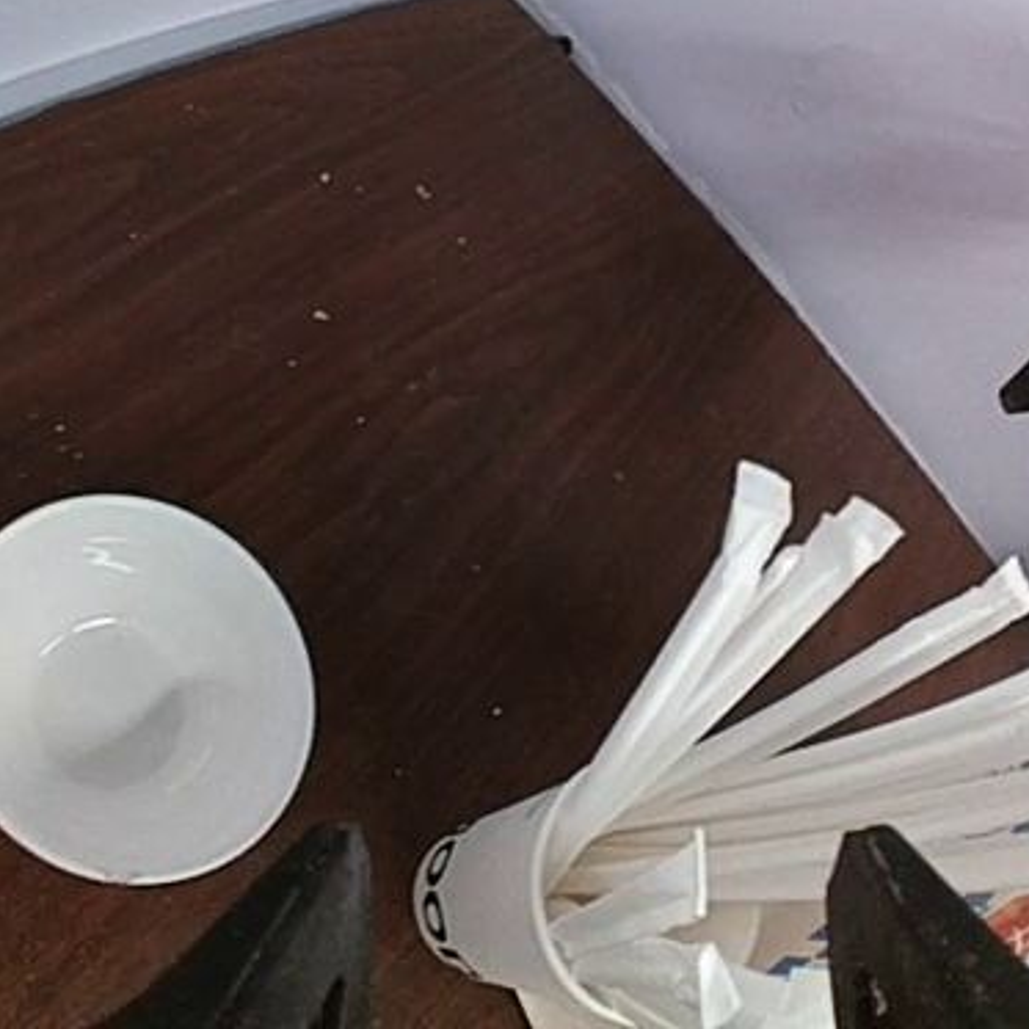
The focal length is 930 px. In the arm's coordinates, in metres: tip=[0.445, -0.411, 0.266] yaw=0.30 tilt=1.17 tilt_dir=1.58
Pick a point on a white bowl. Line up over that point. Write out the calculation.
White bowl: pixel (122, 682)
Where the gripper would land: (183, 925)
Error right in the image ≈ -0.038 m
Error up in the image ≈ 0.076 m
Image right, in the arm's axes = (cos(yaw), sin(yaw)) = (cos(0.30), sin(0.30)) = (0.955, 0.296)
Image up, in the arm's axes = (-sin(yaw), cos(yaw)) = (-0.296, 0.955)
Move = error right × image right + error up × image up = -0.038 × (0.955, 0.296) + 0.076 × (-0.296, 0.955) = (-0.059, 0.061) m
Goal = tip + move = (0.445, -0.411) + (-0.059, 0.061) = (0.386, -0.350) m
Distance to move = √((-0.059)² + 0.061²) = 0.085 m
Lined up before moving (within 0.02 m)? 0.085 ≥ 0.02, so no
